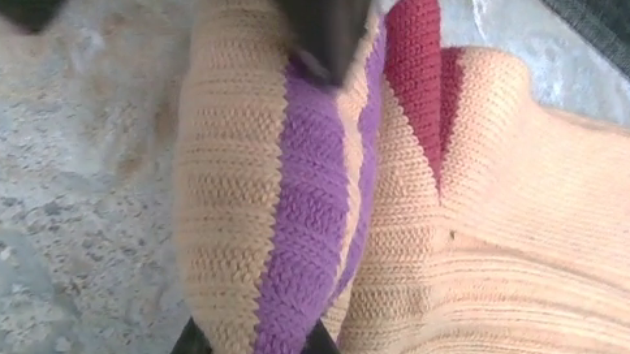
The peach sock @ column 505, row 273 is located 6.4cm from the end effector's fingertips.
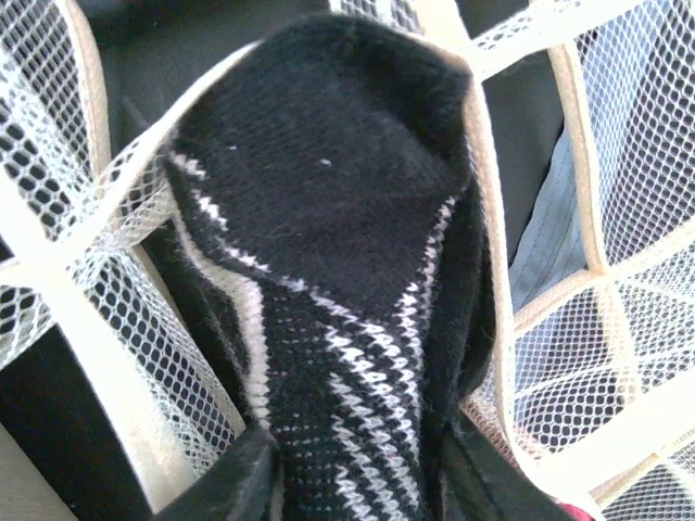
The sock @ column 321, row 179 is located 5.4cm from the end effector's fingertips.
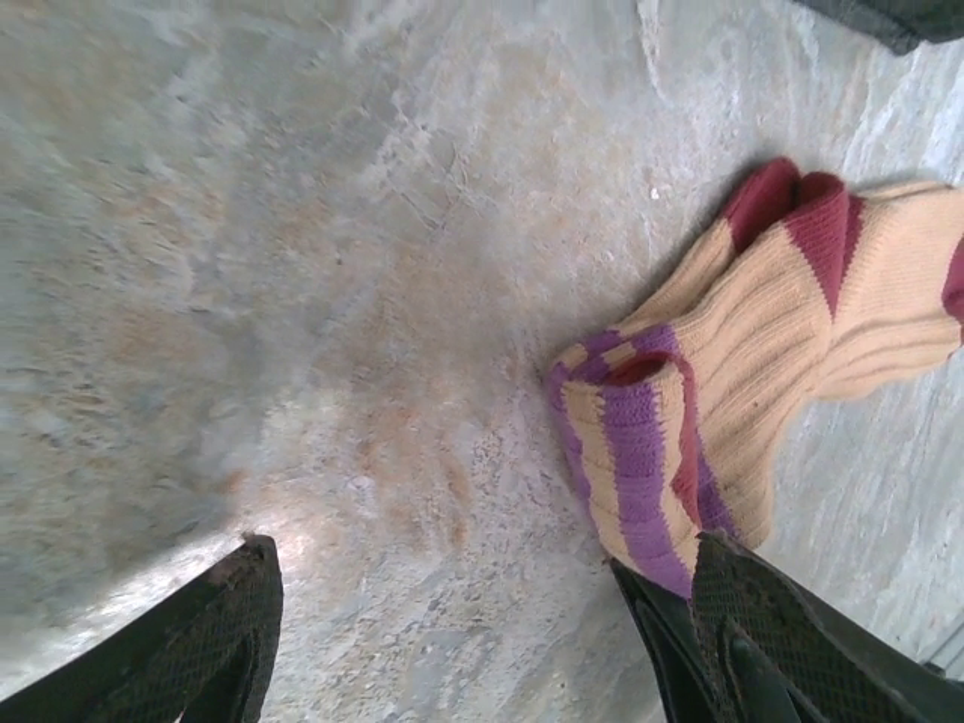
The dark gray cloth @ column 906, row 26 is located 23.8cm from the end effector's fingertips.
